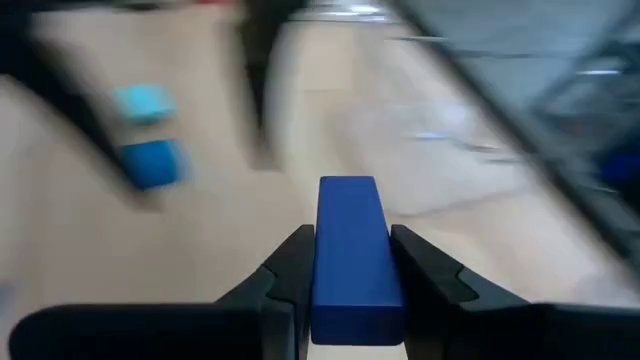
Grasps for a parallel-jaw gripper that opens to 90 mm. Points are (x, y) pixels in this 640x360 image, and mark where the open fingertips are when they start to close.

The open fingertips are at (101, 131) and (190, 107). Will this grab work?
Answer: Yes

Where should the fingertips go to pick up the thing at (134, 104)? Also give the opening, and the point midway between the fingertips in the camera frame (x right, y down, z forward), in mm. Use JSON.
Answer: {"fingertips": [[112, 121], [171, 101]], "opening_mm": 54, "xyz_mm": [-162, -64, 290]}

